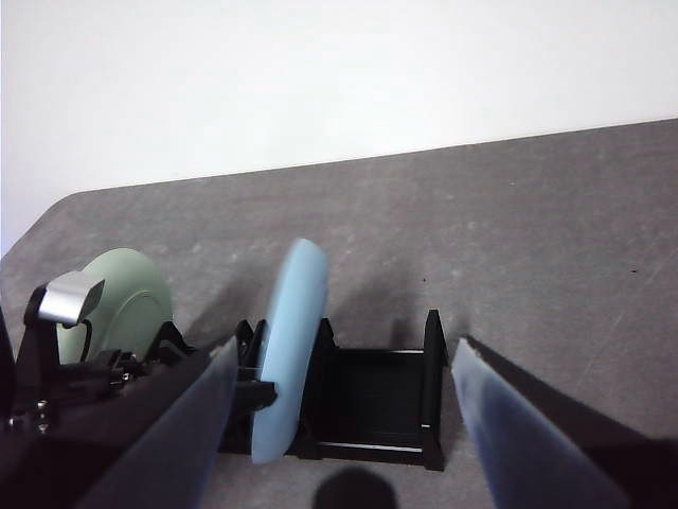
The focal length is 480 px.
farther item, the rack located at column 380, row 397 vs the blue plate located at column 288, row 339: rack
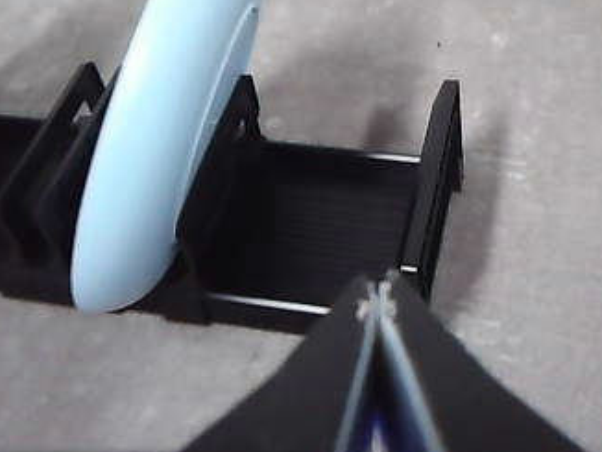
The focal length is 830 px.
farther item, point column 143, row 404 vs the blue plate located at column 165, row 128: point column 143, row 404
